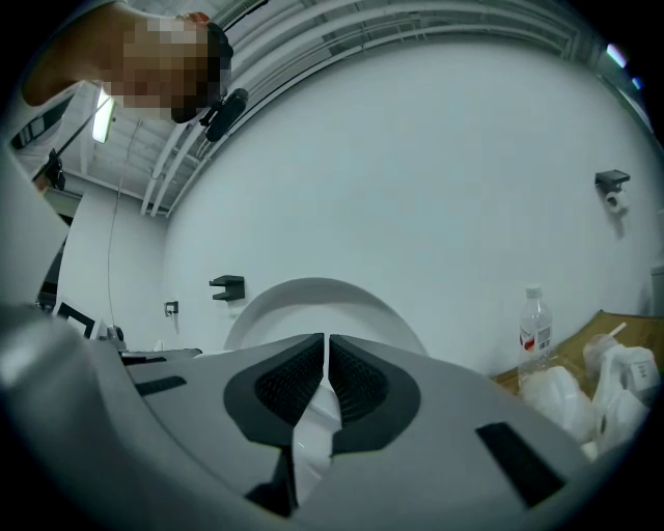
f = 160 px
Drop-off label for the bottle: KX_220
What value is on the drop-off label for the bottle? KX_220
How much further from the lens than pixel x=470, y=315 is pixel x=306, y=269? 22.6 centimeters
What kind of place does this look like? an indoor room with white walls
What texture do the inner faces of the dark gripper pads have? a fine grid of small bumps
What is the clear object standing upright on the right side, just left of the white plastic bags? a plastic bottle
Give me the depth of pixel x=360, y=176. 48.4 centimeters
